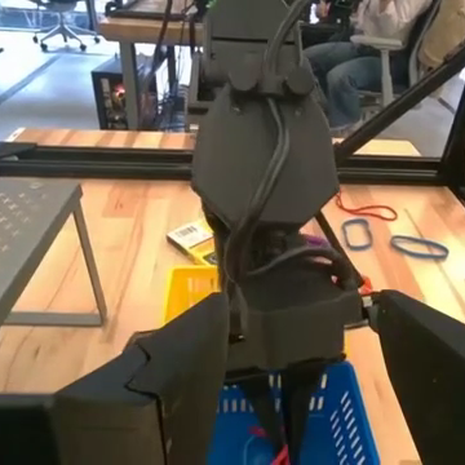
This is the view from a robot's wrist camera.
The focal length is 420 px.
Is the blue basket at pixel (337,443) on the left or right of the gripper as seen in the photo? right
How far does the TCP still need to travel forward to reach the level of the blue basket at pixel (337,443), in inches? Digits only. 5.8
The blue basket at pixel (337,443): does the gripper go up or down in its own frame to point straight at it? down
